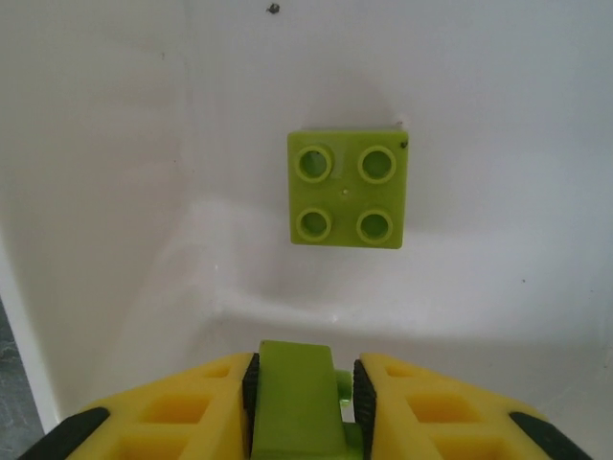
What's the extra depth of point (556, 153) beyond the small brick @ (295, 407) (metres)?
0.021
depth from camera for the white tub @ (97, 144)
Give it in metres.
0.089
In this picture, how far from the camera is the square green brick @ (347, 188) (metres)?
0.100
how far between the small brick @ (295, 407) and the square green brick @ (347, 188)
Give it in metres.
0.055
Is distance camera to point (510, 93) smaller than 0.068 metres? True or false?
False.
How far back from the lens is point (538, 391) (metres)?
0.127
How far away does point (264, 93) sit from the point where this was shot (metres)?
0.116
